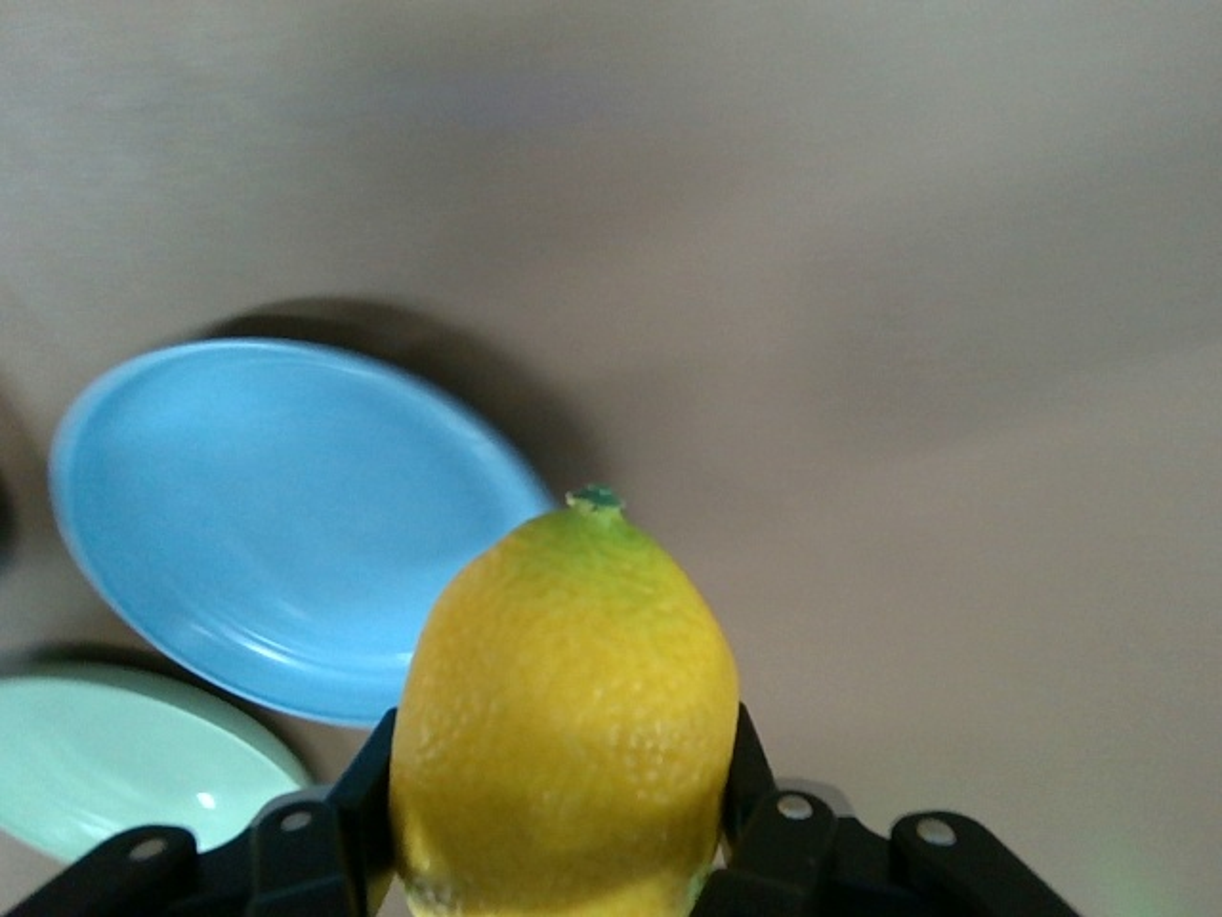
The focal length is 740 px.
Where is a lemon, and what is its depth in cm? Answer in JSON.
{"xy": [566, 721], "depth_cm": 11.4}
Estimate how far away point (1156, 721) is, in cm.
33.9
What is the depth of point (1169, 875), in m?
0.408
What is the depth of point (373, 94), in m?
0.217
